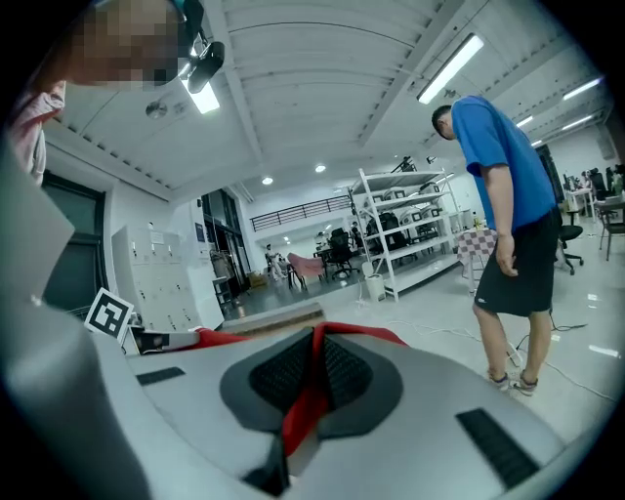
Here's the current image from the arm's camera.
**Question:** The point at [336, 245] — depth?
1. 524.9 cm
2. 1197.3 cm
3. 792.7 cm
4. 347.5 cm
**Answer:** 4

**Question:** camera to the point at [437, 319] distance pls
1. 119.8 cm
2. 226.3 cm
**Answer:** 1

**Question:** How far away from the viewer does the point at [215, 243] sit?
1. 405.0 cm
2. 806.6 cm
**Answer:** 1

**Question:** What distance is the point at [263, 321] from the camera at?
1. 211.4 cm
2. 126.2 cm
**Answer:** 1

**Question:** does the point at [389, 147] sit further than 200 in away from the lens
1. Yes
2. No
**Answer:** 2

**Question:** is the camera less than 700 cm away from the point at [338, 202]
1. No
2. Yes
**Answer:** 2

